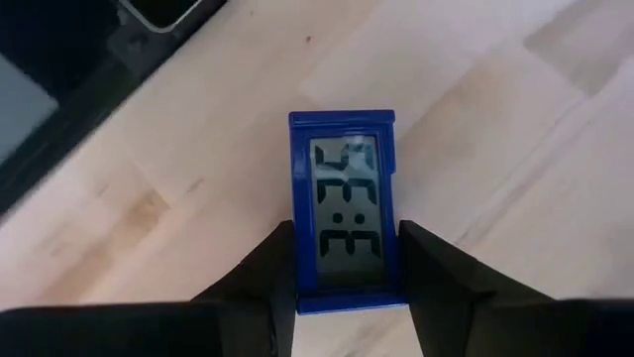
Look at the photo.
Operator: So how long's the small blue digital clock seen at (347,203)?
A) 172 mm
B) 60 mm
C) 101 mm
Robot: B
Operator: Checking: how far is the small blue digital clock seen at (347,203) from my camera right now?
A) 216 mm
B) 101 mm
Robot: B
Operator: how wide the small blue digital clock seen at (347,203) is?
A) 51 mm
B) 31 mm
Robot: B
